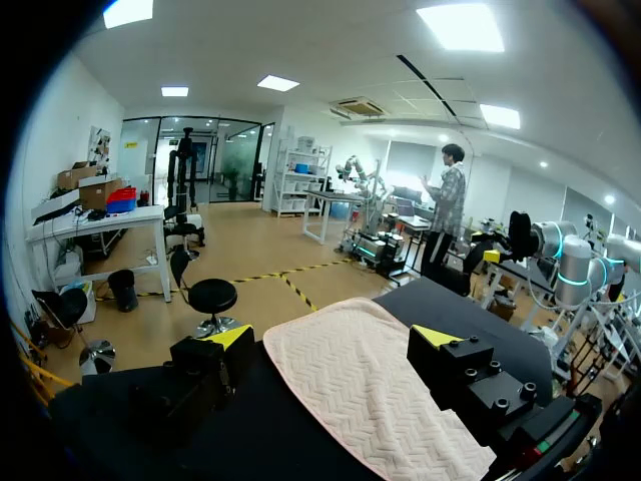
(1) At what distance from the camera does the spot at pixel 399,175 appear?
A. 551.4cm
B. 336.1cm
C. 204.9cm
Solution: A
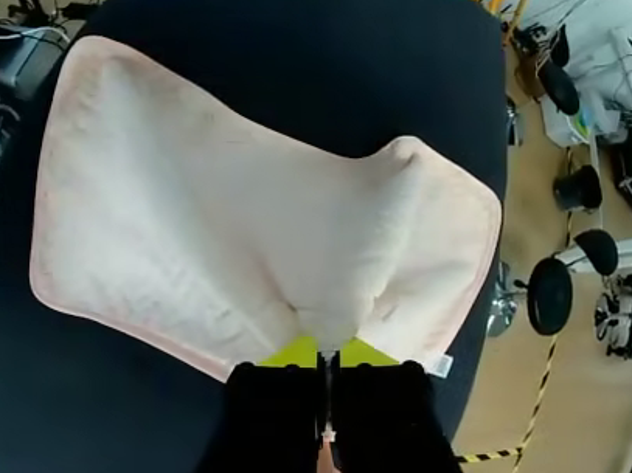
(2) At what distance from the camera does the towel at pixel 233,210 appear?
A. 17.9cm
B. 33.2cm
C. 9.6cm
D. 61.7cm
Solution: B
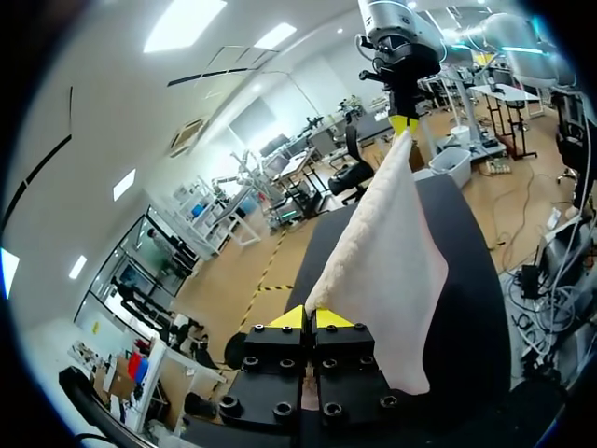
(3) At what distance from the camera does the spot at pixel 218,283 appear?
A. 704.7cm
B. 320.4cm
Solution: B
